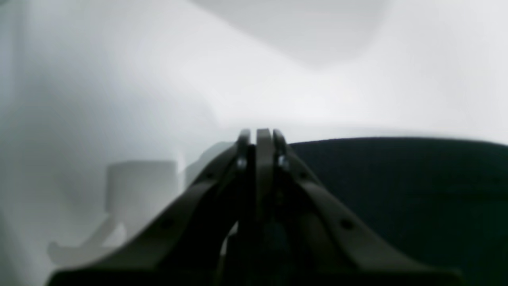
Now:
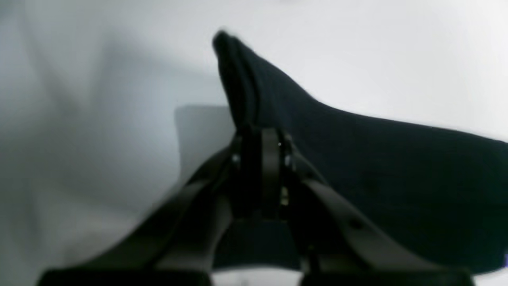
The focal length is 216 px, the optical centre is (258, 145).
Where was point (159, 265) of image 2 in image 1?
on the gripper
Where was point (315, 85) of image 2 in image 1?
hidden
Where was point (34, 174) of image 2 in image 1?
out of view
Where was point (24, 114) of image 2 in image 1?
out of view
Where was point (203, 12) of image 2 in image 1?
[182, 129]
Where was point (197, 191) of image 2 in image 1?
on the gripper
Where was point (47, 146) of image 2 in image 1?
out of view
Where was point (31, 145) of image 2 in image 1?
out of view
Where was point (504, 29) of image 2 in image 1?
out of view
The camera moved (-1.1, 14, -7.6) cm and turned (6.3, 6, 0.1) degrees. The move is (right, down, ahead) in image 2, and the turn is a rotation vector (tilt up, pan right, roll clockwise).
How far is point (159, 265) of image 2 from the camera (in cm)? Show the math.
In image 1: it moves with the camera, so can't triangulate
Estimated depth ≈ 4.9 cm
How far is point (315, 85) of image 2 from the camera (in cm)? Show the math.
In image 1: hidden, so can't triangulate
Estimated depth ≈ 22.9 cm
